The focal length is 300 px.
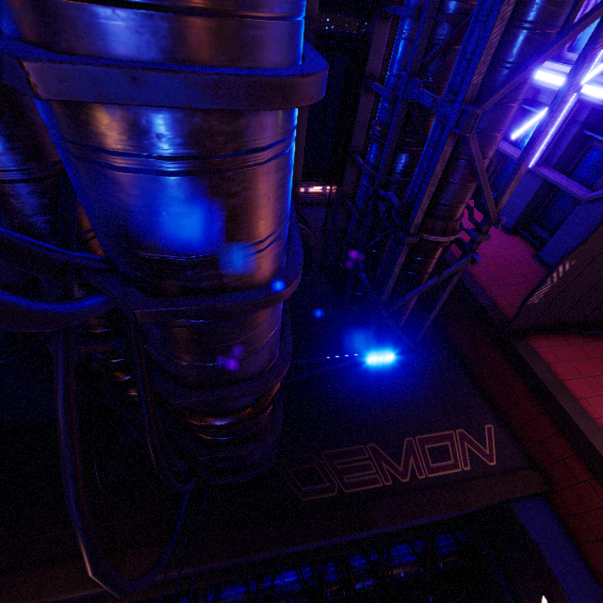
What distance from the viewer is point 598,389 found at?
24.8 ft

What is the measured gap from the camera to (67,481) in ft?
7.73

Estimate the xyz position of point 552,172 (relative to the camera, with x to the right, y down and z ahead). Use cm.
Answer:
(868, -445, 1042)

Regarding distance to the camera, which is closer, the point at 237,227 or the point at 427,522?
the point at 237,227

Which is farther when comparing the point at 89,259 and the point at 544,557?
the point at 544,557

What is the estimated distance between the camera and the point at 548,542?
276 inches

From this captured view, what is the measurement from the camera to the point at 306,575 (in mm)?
8938

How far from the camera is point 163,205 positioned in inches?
75.4

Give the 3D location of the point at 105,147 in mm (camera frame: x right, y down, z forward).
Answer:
(-1094, -858, 1679)

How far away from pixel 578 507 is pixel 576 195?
29.1ft

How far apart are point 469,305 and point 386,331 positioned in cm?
270

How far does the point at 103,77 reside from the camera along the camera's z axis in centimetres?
130

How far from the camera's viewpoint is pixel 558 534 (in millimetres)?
7133

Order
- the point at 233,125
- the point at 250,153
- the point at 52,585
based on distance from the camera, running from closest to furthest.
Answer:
the point at 233,125, the point at 250,153, the point at 52,585

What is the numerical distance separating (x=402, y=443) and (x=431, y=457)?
0.75 meters

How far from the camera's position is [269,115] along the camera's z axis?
1861 mm

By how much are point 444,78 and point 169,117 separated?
26.9 feet

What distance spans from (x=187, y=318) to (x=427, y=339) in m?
10.3

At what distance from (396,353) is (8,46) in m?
10.6

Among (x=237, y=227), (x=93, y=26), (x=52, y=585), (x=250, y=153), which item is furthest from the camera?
(x=52, y=585)

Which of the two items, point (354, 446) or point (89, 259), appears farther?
point (354, 446)

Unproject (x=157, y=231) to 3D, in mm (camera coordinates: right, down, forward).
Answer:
(-976, -477, 2049)

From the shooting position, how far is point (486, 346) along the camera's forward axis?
9273 millimetres
